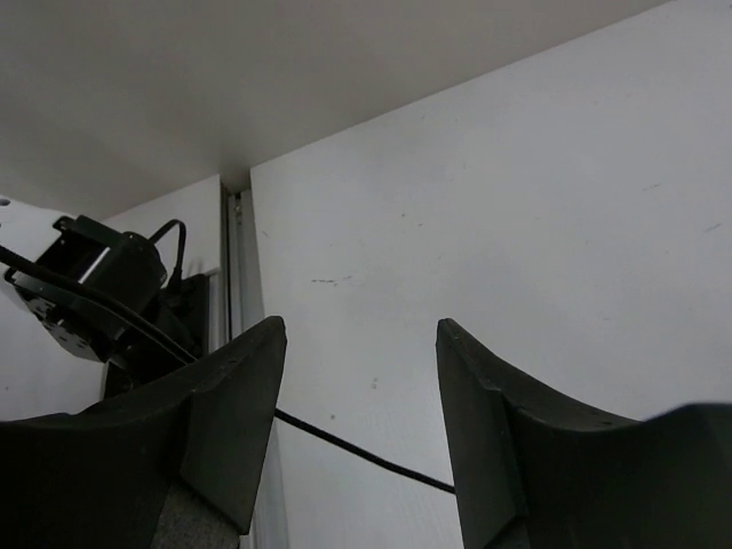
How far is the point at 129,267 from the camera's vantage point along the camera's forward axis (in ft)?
1.047

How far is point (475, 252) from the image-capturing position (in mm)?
404

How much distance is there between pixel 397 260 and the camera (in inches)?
16.73

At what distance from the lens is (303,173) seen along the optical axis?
1.868ft

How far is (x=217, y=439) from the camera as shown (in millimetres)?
88

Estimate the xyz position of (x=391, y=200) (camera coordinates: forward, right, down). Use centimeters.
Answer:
(48.4, 1.7, -7.6)

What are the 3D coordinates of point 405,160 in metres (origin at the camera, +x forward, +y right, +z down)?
(0.526, 0.034, -0.129)

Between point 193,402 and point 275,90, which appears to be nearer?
point 193,402

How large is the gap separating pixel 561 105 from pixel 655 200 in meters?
0.184

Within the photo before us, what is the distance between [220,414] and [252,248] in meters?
0.446

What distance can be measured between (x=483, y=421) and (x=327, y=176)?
49.3cm

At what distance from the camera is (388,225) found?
0.460 metres

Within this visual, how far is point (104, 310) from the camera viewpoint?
0.304m

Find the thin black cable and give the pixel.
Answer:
(366, 453)

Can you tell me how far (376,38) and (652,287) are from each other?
0.411m

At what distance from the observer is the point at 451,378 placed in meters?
0.118

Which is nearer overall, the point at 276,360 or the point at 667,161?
the point at 276,360

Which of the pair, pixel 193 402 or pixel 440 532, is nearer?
pixel 193 402
